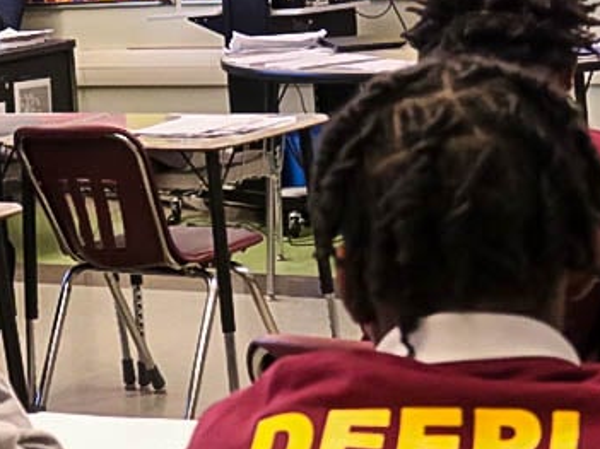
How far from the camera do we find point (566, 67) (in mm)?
2647

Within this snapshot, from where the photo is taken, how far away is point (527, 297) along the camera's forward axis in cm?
138

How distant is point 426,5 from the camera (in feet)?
8.94

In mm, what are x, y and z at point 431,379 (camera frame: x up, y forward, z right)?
(-102, 1334, 87)

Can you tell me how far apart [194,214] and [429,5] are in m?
4.79

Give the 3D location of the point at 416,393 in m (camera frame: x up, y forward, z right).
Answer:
(-0.11, 1.33, 0.08)

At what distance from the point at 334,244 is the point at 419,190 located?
0.14 m

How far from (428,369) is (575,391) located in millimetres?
103

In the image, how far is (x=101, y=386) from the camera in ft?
17.5

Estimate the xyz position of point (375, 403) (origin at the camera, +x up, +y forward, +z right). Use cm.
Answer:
(-12, 135, 5)

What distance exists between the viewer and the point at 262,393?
4.69ft

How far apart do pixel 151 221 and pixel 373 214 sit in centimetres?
310

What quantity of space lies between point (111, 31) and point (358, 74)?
121 inches

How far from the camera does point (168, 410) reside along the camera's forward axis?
499 centimetres

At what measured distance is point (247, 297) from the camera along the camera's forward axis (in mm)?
6172

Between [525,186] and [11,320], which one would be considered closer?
[525,186]

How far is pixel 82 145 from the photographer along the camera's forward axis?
448 cm

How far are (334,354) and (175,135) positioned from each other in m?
3.37

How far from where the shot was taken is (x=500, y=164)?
1361 mm
